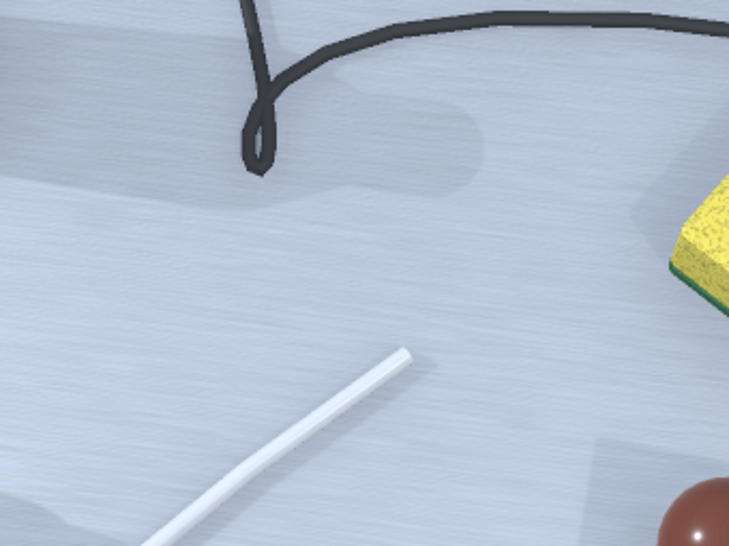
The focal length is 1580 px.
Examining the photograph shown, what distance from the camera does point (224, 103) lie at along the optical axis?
0.55m

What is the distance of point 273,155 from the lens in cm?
54.0

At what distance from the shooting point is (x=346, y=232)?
0.53 meters

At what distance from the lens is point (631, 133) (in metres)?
0.54

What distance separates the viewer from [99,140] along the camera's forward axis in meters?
0.55

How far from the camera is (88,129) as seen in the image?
21.71 inches

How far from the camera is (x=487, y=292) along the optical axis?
52.4cm

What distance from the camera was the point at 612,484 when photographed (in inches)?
19.68
